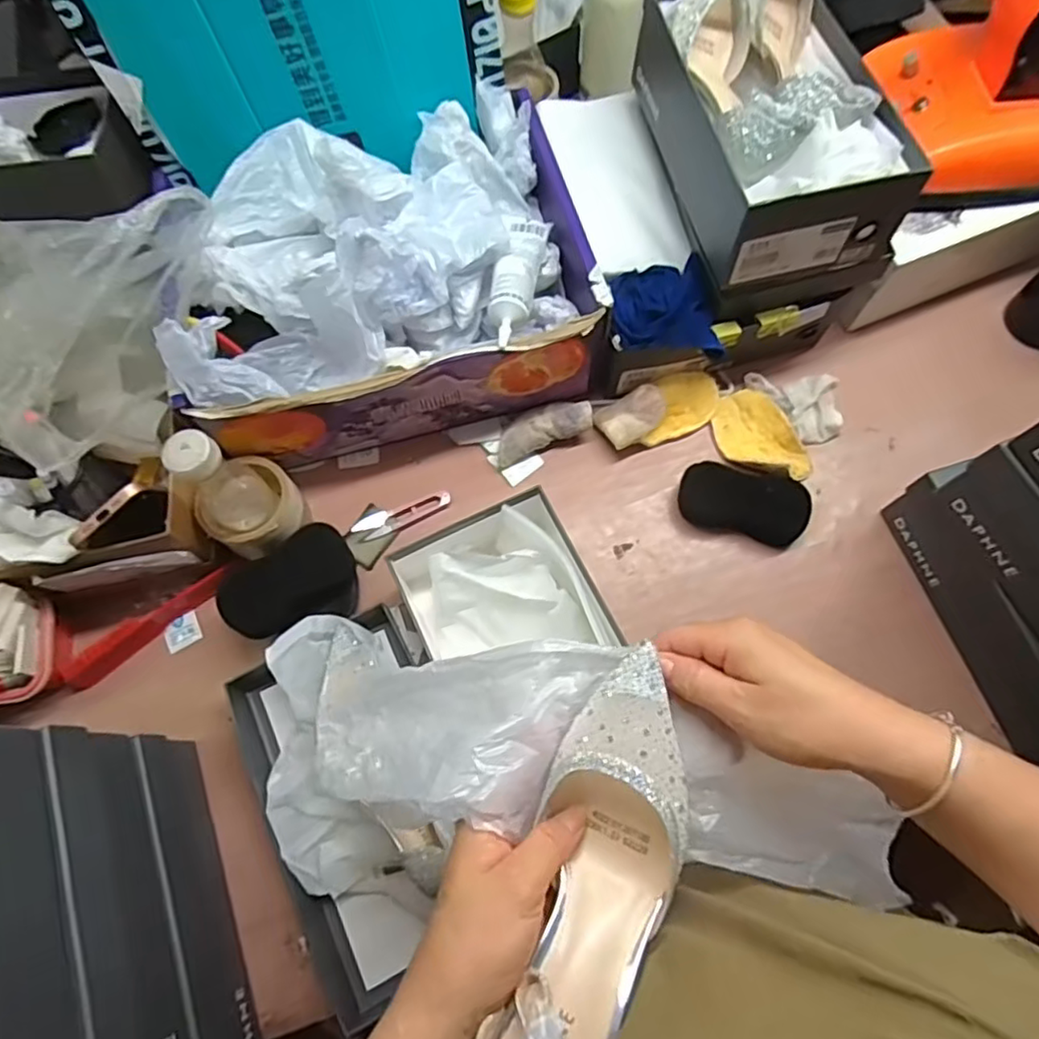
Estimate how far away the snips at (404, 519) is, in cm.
66.8
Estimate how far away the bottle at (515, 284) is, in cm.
61.0
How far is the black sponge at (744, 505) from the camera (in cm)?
64.8
